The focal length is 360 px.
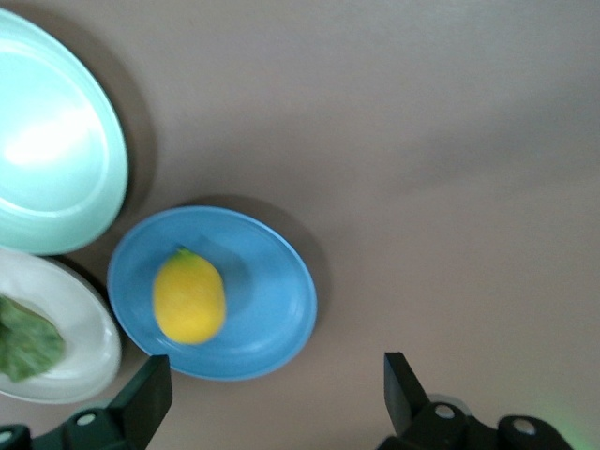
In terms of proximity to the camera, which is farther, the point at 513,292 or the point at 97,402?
the point at 97,402

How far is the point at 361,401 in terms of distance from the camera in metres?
0.42

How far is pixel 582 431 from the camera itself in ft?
1.40

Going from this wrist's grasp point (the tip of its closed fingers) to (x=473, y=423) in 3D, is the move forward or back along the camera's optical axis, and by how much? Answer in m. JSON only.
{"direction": "back", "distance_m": 0.059}

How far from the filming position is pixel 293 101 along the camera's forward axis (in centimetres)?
29.1

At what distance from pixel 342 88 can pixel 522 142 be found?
15.5 centimetres

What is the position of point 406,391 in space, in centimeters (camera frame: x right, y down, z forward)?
(3.4, 5.4, 11.8)

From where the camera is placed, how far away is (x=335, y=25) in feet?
0.88

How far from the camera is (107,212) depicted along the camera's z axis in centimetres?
30.6

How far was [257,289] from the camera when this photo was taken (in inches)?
13.91

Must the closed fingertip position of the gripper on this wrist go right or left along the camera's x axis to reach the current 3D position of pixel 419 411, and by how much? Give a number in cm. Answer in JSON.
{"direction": "right", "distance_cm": 4.7}

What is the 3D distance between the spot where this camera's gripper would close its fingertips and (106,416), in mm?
75

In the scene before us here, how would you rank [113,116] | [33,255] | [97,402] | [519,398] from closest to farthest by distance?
[113,116]
[33,255]
[519,398]
[97,402]

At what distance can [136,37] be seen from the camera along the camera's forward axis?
276 millimetres

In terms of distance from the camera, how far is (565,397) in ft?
1.33

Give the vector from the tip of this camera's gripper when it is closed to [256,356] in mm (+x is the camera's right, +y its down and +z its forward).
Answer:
(-37, 78, 218)

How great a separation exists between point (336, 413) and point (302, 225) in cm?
24.9

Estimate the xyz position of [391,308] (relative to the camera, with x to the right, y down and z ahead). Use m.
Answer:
(0.090, 0.084, 0.368)

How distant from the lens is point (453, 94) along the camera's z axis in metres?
0.28

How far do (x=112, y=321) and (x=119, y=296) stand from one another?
0.04 metres

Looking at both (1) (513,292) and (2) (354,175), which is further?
(1) (513,292)

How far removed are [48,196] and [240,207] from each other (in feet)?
0.56

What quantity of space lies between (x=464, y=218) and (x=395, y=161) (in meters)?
0.08

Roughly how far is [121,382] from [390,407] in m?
0.40

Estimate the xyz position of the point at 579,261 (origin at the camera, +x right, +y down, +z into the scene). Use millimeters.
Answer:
(260, 32, 337)

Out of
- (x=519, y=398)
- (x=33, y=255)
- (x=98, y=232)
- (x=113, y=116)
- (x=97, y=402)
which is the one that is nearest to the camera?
(x=113, y=116)
